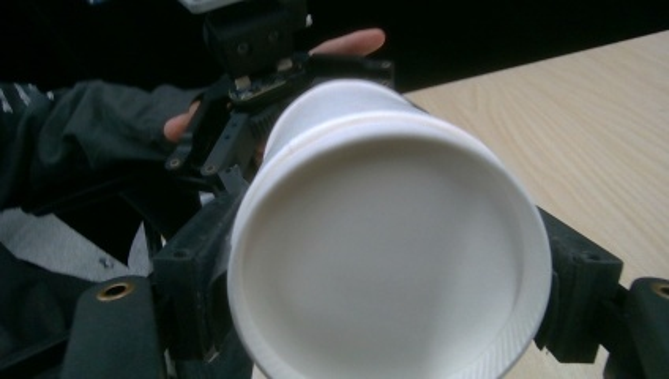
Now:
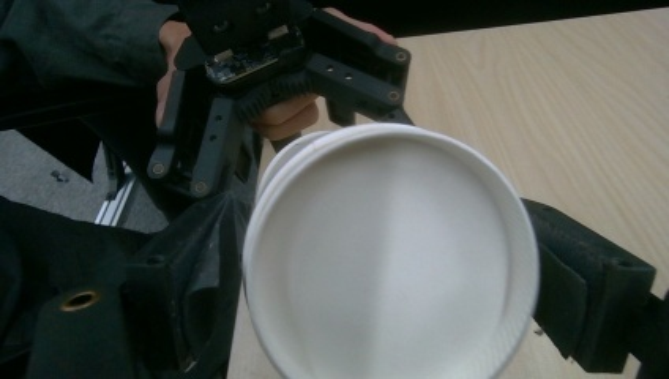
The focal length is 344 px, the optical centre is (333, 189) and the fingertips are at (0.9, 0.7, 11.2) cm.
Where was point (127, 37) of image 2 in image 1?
[162, 118]
